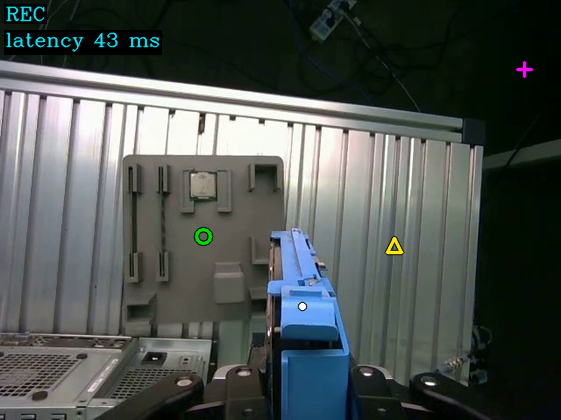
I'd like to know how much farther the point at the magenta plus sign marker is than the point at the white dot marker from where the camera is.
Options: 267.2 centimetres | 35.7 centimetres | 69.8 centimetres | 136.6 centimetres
136.6 centimetres

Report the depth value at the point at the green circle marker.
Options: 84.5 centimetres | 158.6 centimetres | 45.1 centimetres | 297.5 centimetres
45.1 centimetres

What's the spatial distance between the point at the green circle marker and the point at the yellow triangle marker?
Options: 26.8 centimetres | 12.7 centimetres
26.8 centimetres

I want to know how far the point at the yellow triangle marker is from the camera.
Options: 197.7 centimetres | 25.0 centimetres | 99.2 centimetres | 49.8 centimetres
49.8 centimetres

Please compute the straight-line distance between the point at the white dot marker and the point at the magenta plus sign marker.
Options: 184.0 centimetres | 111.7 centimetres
184.0 centimetres

